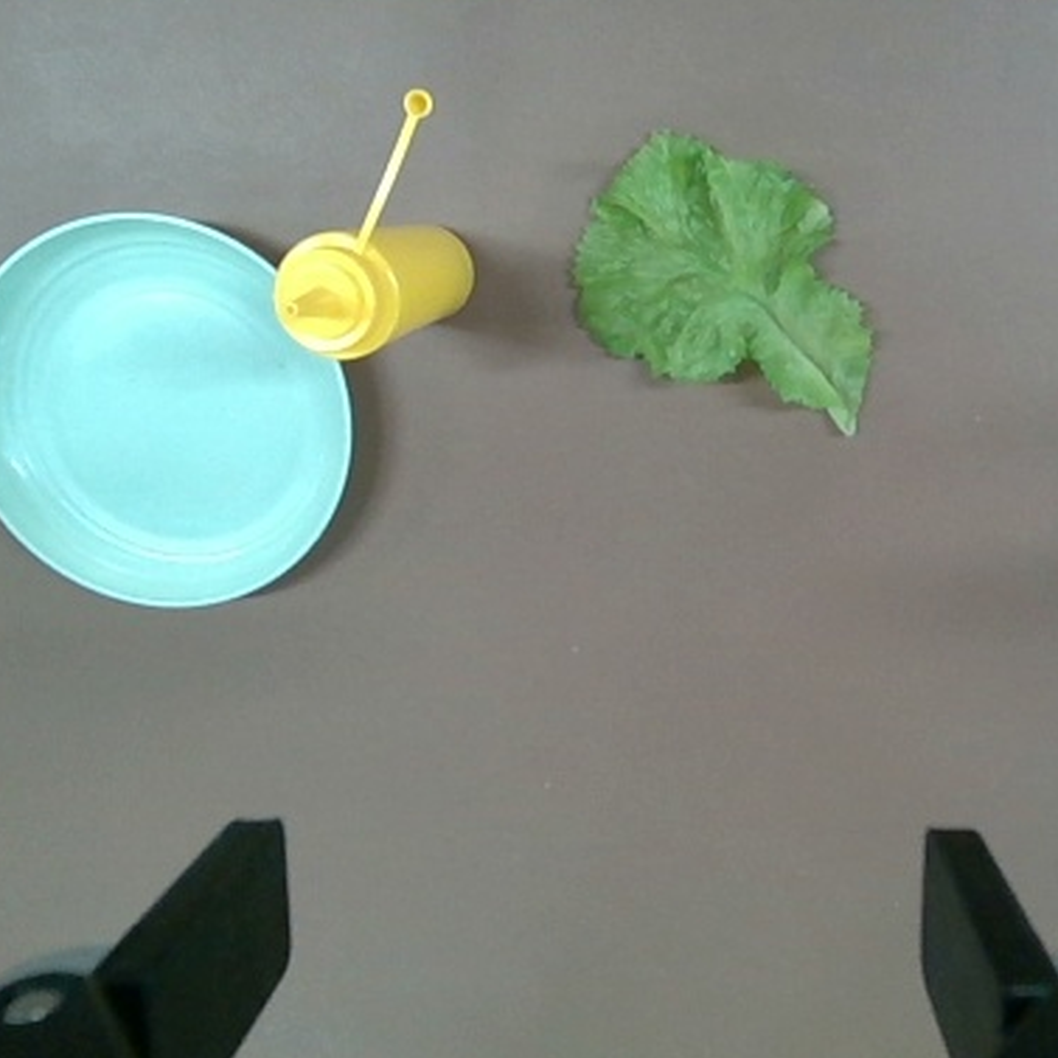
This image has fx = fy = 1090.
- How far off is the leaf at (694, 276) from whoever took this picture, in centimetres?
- 53.2 cm
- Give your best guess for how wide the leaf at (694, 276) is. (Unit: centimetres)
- 14.2 cm
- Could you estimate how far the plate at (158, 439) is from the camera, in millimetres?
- 558 mm
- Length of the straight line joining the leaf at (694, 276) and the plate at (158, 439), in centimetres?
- 28.9 cm
